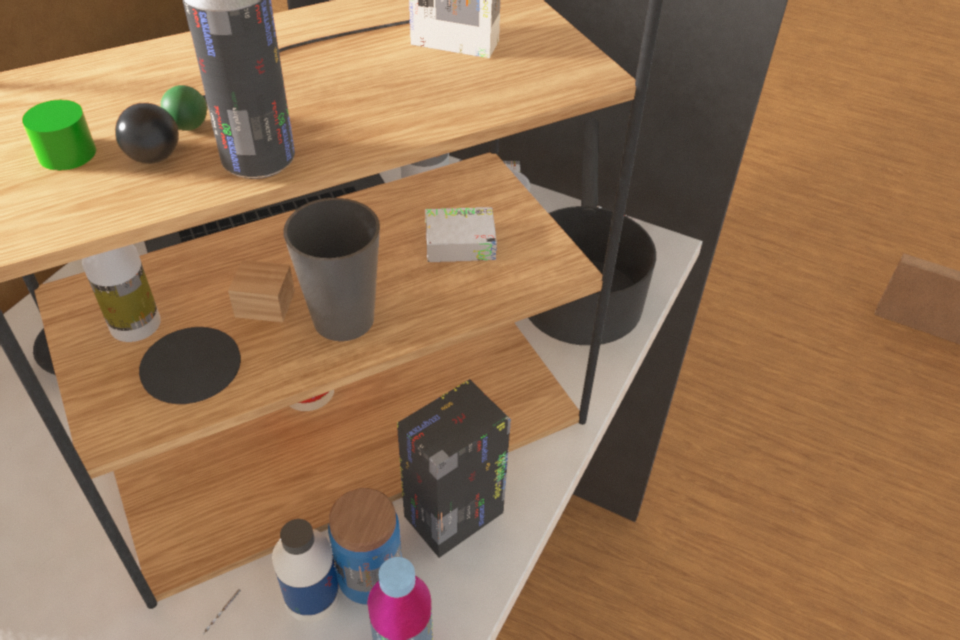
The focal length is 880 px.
Measured point to point, the cup seen at (339,279) and the box seen at (453,466) are 210 mm apart.
Measured from the camera, the box seen at (453,466) is 827 mm away.
The camera sees the bottle seen at (400,603) at a depth of 742 mm.
